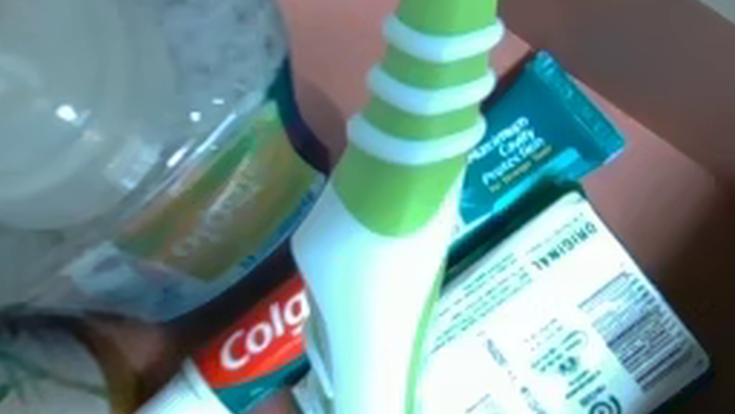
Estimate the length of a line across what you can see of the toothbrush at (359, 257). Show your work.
Physical size ≈ 1.1 cm
Edges: (295, 249), (440, 267)
Size in the image = √((440 − 295)² + (267 − 249)²) = 146 px
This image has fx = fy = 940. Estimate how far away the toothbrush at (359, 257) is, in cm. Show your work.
Distance from the camera = focal length × physical size ÷ size in the image = 940 × 1.1 ÷ 146 = 7.1 cm
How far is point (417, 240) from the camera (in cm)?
6.5
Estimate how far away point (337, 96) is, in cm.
26.1
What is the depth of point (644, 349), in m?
0.212
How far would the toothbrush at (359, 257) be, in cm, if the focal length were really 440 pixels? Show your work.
Distance from the camera = focal length × physical size ÷ size in the image = 440 × 1.1 ÷ 146 = 3.3 cm
